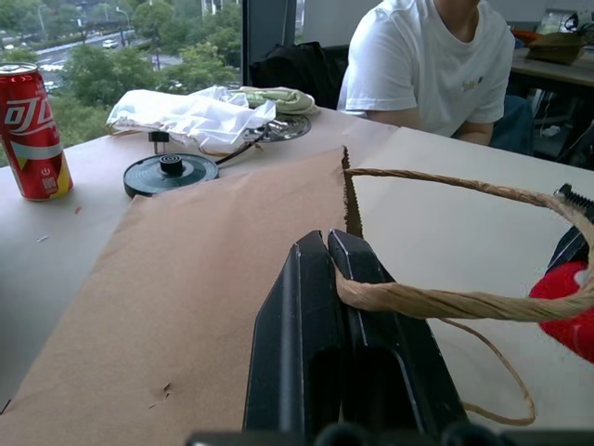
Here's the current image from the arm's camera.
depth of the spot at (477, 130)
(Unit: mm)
951 mm
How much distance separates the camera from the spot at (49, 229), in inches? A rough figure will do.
15 in
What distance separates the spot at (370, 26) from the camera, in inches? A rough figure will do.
32 in
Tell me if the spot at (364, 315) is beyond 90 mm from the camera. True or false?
False
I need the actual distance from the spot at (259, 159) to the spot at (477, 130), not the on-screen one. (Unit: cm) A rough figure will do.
68 cm
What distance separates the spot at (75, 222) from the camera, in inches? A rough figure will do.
15 in
